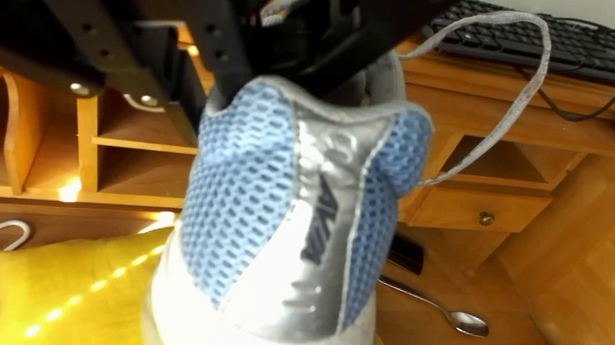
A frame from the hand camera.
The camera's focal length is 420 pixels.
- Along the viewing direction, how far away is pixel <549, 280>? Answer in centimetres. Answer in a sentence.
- The depth is 73.7 cm.
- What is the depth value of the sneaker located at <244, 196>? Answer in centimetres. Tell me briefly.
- About 10.7 cm from the camera.
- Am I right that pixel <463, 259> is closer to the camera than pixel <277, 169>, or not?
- No.
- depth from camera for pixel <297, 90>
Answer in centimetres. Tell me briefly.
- Depth: 10.6 cm.
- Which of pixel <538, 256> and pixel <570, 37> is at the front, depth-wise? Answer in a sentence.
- I'd say pixel <570, 37>.
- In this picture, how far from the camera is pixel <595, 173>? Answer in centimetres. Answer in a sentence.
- I'd say 67.0 cm.
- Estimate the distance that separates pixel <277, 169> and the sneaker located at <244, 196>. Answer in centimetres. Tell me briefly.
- roughly 1.1 cm
